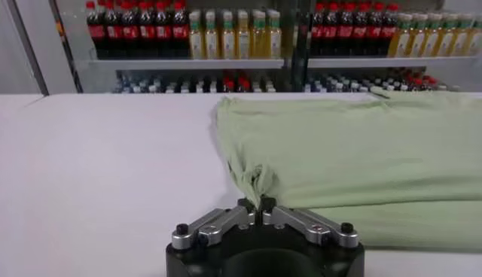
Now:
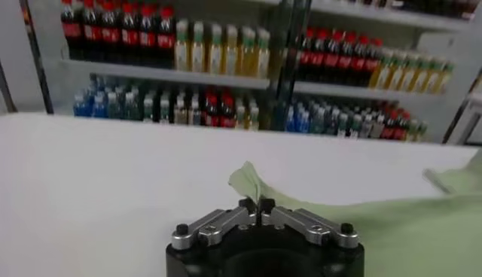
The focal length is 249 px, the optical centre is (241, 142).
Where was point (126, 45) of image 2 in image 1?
[145, 40]
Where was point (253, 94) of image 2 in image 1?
[269, 76]
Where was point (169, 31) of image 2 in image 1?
[182, 21]
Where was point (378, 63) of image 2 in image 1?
[396, 29]
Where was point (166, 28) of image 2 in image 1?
[180, 18]
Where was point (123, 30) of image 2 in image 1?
[142, 26]
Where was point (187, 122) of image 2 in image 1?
hidden
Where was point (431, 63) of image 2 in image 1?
[457, 22]
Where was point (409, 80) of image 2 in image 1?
[433, 43]
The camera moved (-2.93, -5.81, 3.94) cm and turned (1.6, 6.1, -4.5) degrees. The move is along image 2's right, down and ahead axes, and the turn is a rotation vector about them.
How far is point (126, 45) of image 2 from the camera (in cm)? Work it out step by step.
Match in image 1: (145, 40)
Lens distortion: small
Corrected for the turn = (145, 40) rotated by (-1.6, -6.1, 4.5) degrees = (123, 35)
Parallax in y = 35 - 45 = -10 px
Pixels from centre = 35 - 142 = -107 px
Depth = (focal length · move down - pixels from centre · move ahead) / parallax = (249 · (-5.81) - (-107) · 3.94) / (-10) = (-1446.69 - (-421.58)) / (-10) = -1025.11 / (-10) = 102.5 cm
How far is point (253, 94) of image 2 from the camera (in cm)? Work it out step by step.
Match in image 1: (269, 76)
Lens distortion: small
Corrected for the turn = (269, 76) rotated by (-1.6, -6.1, 4.5) degrees = (247, 85)
Parallax in y = 85 - 94 = -9 px, too small to triangulate
Depth by eye ≈ 135.2 cm
